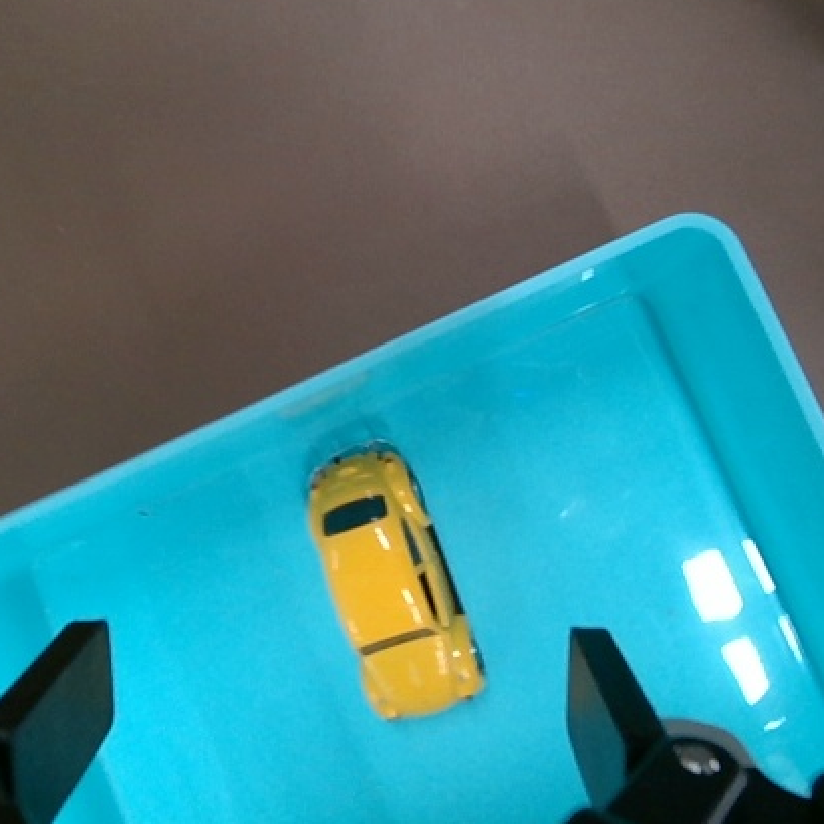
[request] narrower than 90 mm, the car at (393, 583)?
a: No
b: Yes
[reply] b
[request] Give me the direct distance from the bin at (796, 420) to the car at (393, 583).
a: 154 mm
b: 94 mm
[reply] a
